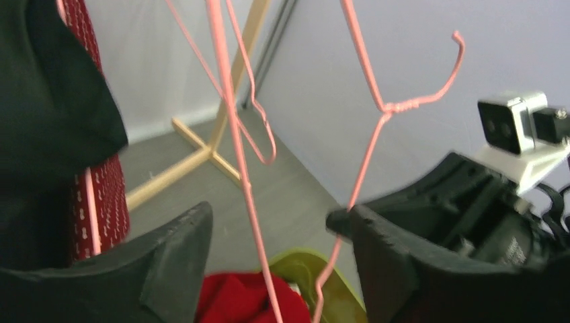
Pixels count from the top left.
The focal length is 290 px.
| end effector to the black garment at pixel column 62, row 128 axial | 4.0 cm |
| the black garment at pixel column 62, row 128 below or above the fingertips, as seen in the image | above |
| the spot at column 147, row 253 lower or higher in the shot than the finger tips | lower |
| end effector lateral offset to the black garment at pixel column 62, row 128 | 12.6 cm to the left |
